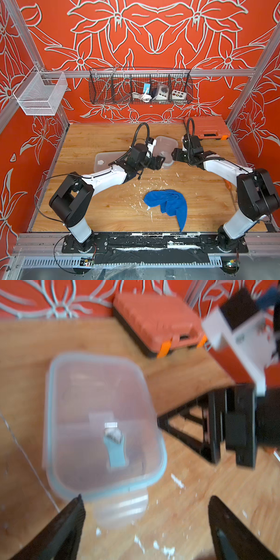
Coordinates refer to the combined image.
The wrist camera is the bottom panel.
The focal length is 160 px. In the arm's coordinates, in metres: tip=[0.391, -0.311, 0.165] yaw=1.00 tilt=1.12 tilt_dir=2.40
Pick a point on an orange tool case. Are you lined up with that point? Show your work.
Orange tool case: at (156, 321)
Going straight down, the gripper lands at: (106, 521)
Error right in the picture ≈ 0.058 m
Error up in the picture ≈ 0.401 m
Picture right, in the arm's axes = (cos(yaw), sin(yaw)) = (cos(1.00), sin(1.00)) = (0.540, 0.841)
Picture up, in the arm's axes = (-sin(yaw), cos(yaw)) = (-0.841, 0.540)
Move = error right · picture right + error up · picture up = 0.058 · (0.540, 0.841) + 0.401 · (-0.841, 0.540) = (-0.306, 0.265) m
Goal = tip + move = (0.391, -0.311) + (-0.306, 0.265) = (0.085, -0.046) m
Length of the move = √((-0.306)² + 0.265²) = 0.405 m
Lined up (within 0.02 m)? 0.405 ≥ 0.02, so no
